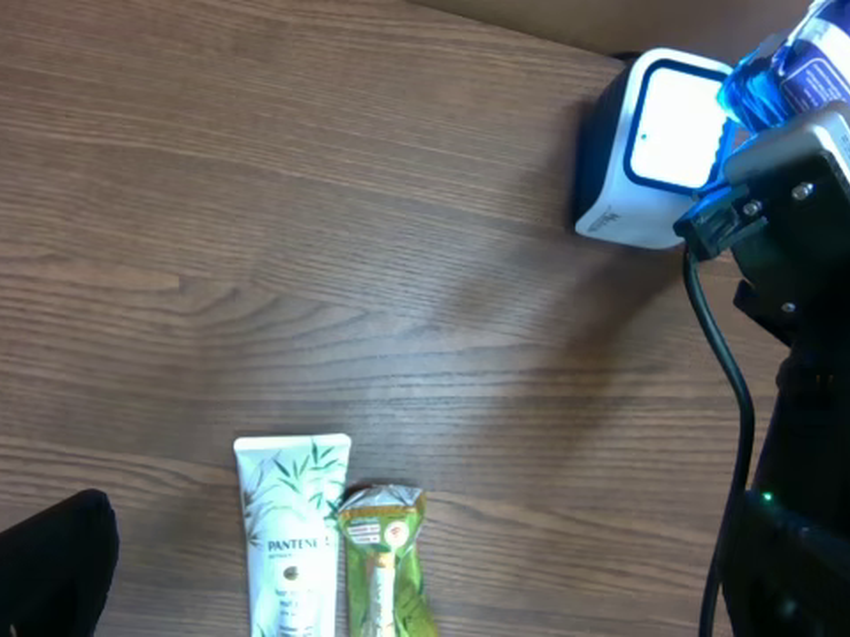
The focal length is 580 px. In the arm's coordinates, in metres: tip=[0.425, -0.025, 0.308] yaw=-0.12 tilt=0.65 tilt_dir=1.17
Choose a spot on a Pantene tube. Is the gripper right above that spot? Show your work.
Pantene tube: at (293, 466)
Spot straight below the gripper: (312, 439)
Gap right in the image ≈ -0.012 m
Gap up in the image ≈ -0.018 m
Image right, in the arm's axes = (cos(yaw), sin(yaw)) = (cos(-0.12), sin(-0.12)) = (0.993, -0.120)
Image up, in the arm's axes = (-sin(yaw), cos(yaw)) = (0.120, 0.993)
Move = gap right · image right + gap up · image up = -0.012 · (0.993, -0.120) + (-0.018) · (0.120, 0.993) = (-0.014, -0.016) m
Goal = tip + move = (0.425, -0.025) + (-0.014, -0.016) = (0.411, -0.041) m
Distance to move = √((-0.014)² + (-0.016)²) = 0.021 m
Lined up (within 0.02 m)? 0.021 ≥ 0.02, so no
